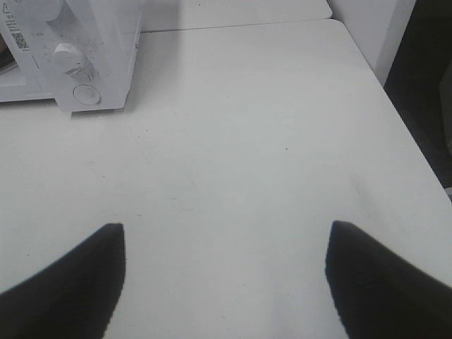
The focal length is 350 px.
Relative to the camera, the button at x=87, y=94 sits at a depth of 50.2 centimeters.
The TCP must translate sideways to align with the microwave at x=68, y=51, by 18.4 centimeters to the left.
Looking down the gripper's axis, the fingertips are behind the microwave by 35.3 centimeters.
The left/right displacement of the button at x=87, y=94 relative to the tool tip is 18.7 centimeters to the left.
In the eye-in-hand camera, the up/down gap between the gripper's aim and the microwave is 3.7 centimeters up.
